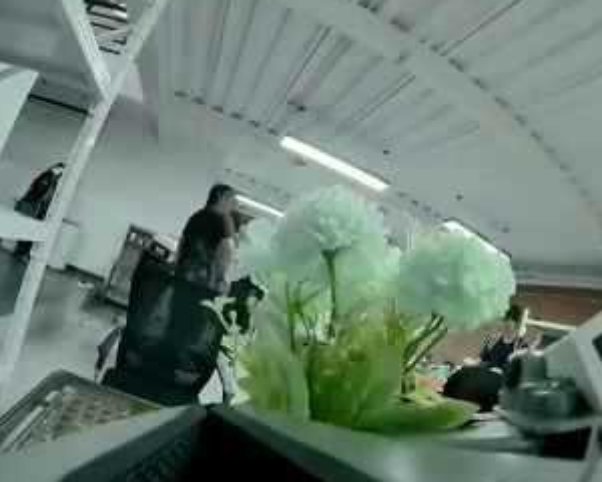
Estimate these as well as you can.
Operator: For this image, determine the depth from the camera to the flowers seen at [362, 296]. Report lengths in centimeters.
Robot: ~15.2 centimeters
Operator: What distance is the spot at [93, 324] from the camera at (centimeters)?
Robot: ~248.4 centimeters
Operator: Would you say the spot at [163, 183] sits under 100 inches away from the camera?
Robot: no
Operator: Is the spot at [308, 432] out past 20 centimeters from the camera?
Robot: no
